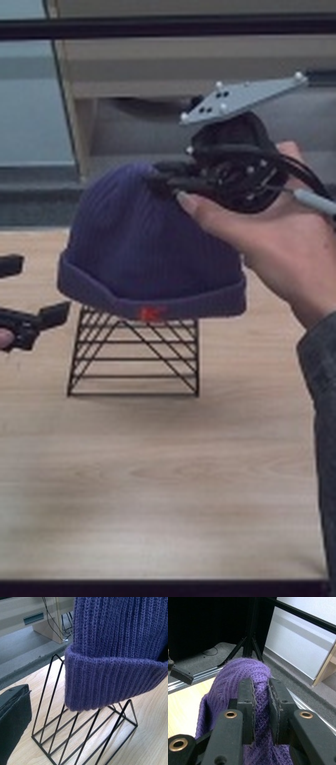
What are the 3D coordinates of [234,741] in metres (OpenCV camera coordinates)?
(-0.006, 0.022, 0.054)

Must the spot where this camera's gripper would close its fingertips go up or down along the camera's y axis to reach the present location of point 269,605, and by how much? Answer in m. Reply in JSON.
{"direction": "up", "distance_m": 0.647}

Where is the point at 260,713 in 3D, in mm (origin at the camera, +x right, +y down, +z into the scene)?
(5, 20, 94)

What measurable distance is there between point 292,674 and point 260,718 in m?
1.618

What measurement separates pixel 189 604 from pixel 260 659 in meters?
0.806

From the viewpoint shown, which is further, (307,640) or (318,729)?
(307,640)

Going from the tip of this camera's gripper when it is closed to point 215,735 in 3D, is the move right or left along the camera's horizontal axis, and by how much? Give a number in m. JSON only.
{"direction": "left", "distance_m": 0.018}

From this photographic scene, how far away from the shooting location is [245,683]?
0.319 feet

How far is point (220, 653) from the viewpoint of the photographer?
1.792m

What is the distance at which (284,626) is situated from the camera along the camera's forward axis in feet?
5.103

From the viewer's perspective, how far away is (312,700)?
1422 mm

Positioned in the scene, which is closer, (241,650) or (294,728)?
(294,728)

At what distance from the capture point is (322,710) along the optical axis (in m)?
1.345

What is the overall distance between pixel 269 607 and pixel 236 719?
55.45 inches

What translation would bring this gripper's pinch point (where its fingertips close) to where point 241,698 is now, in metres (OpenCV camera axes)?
(-0.010, 0.003, -0.033)

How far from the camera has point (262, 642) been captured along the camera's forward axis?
1567 millimetres

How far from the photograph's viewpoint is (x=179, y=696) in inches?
21.70

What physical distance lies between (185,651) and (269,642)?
943 mm

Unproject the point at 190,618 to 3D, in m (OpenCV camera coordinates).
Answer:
(-0.564, -0.570, 1.359)

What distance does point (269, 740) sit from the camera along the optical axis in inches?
3.66

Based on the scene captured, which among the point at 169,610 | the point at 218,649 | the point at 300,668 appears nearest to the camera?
the point at 169,610

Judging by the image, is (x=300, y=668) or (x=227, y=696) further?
(x=300, y=668)

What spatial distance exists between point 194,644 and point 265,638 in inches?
28.86

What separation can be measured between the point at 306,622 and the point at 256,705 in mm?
1450

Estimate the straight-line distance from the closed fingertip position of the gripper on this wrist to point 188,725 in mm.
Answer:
436

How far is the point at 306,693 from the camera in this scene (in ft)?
4.847

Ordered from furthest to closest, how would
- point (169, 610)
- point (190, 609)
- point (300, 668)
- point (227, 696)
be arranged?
point (300, 668)
point (190, 609)
point (169, 610)
point (227, 696)
